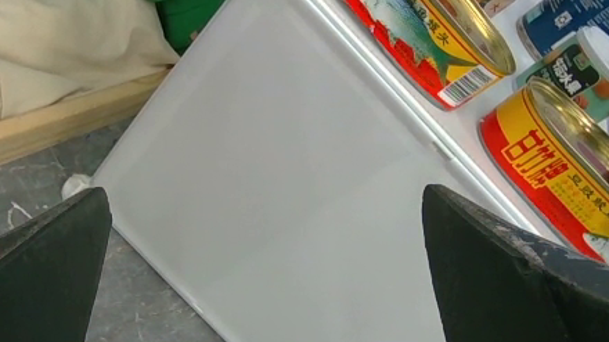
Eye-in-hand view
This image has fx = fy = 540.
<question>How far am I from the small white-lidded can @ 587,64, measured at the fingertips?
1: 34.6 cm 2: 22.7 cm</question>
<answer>1</answer>
